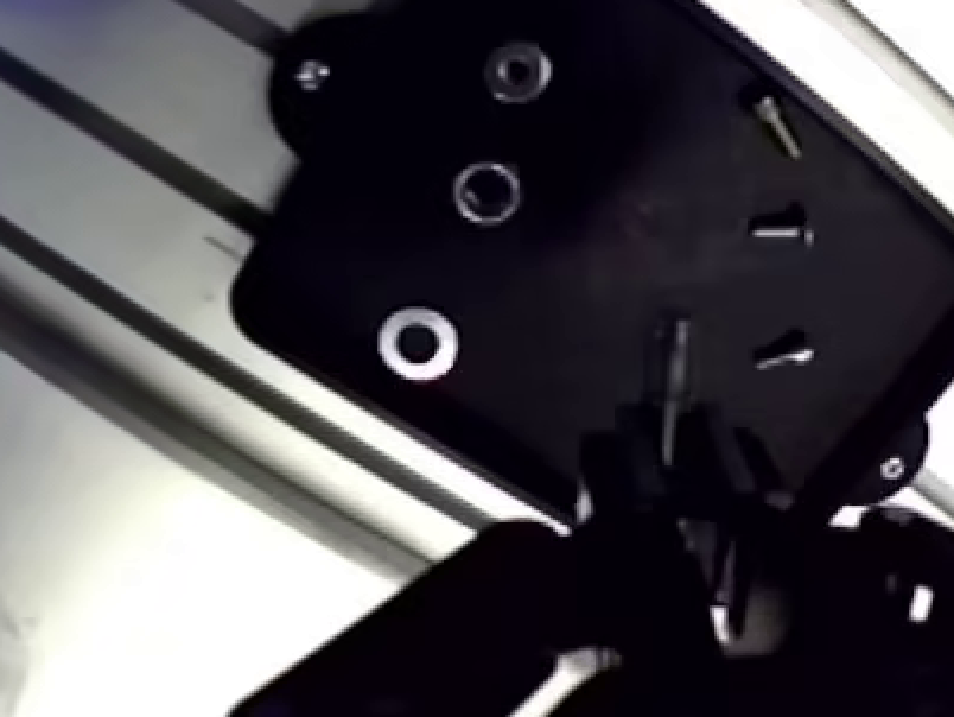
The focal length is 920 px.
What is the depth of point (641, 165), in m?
0.253
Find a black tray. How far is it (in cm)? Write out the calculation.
Pixel: (651, 162)
Edge pixels: (465, 459), (758, 56)
Span in pixels = sqrt((758 - 465)^2 + (459 - 56)^2) = 498 px
Physical span: about 15.0 cm
Distance = focal length * physical span / span in pixels = 920 * 15.0 / 498 = 27.7 cm
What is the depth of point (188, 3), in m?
0.241
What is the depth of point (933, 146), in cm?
25.3
